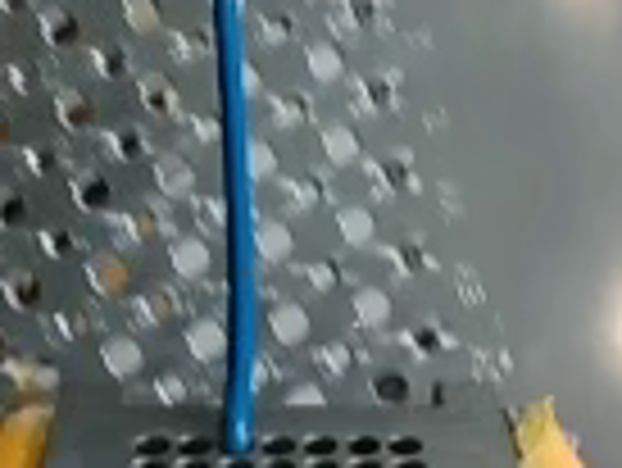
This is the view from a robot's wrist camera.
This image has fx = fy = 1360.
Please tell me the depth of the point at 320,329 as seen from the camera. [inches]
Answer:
12.5
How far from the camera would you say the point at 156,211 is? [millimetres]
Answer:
318
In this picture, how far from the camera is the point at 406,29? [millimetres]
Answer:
324
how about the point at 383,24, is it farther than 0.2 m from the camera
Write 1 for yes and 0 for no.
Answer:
1
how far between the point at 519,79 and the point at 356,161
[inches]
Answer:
1.7
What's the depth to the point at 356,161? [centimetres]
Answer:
32.1
